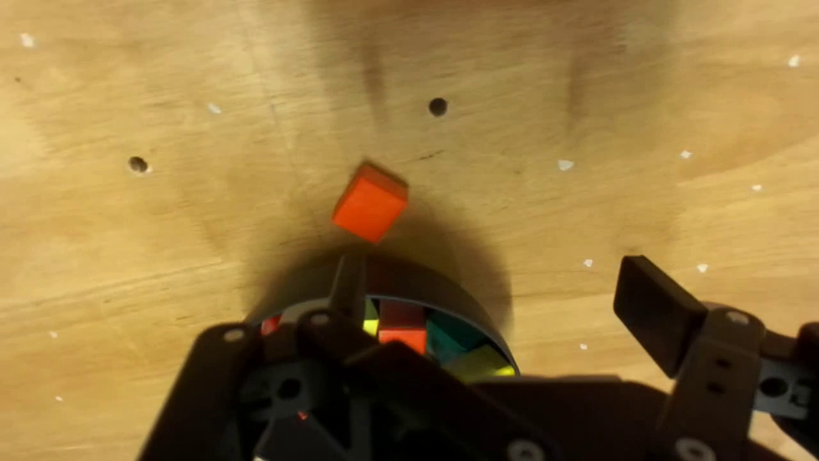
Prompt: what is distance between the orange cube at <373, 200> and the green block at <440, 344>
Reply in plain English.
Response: My estimate is 9.4 centimetres.

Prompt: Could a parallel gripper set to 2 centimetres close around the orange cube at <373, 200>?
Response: No.

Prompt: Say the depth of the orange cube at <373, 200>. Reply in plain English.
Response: Approximately 24.2 centimetres.

